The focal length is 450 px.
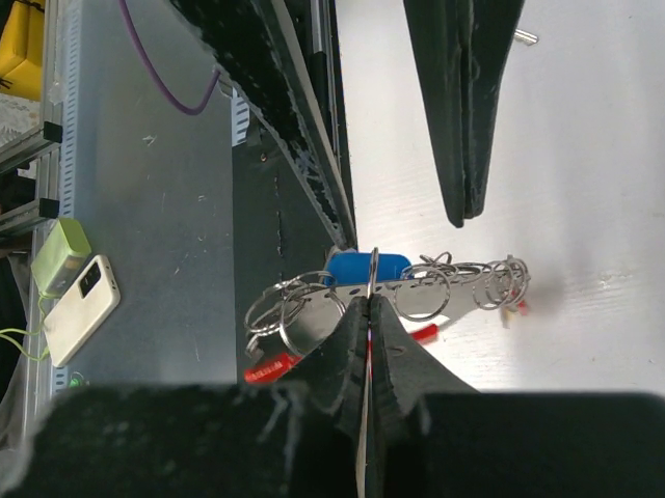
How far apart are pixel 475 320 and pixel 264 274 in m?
0.221

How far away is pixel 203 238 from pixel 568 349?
396mm

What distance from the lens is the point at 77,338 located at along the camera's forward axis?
641 millimetres

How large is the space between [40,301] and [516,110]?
2.383ft

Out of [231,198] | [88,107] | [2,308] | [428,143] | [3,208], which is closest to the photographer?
[428,143]

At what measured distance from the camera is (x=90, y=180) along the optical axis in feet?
2.257

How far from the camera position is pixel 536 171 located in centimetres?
32.0

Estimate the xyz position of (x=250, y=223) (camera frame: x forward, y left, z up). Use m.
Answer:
(0.482, 0.084, 0.027)

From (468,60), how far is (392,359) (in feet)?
0.202

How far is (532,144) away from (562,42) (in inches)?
3.14

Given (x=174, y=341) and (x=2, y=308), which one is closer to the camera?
(x=174, y=341)

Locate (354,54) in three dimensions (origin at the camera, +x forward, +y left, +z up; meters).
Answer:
(0.433, -0.022, 0.188)

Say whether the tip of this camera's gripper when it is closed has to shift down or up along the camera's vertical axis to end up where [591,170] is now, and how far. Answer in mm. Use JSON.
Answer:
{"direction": "up", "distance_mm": 74}

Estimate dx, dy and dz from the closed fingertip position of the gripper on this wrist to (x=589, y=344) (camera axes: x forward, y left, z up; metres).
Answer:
(0.138, -0.161, -0.046)

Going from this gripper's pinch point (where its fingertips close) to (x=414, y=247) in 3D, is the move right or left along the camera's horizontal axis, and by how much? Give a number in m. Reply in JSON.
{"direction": "right", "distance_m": 0.056}

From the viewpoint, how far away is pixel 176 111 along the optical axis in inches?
23.13

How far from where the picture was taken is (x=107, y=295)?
0.608 meters

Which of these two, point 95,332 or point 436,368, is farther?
point 95,332

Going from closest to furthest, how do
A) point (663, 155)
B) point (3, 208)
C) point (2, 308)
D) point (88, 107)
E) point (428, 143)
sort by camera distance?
point (663, 155) < point (428, 143) < point (88, 107) < point (3, 208) < point (2, 308)

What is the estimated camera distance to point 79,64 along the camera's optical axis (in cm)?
75.3

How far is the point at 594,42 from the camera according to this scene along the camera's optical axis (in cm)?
30.7

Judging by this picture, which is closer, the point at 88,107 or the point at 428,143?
the point at 428,143

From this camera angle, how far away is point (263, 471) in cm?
3.0

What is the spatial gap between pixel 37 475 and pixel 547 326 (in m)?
0.325

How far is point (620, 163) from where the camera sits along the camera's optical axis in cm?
28.8

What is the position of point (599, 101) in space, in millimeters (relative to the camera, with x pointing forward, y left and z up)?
(301, -189, 105)

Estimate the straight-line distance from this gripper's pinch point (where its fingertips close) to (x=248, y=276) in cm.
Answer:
34.1
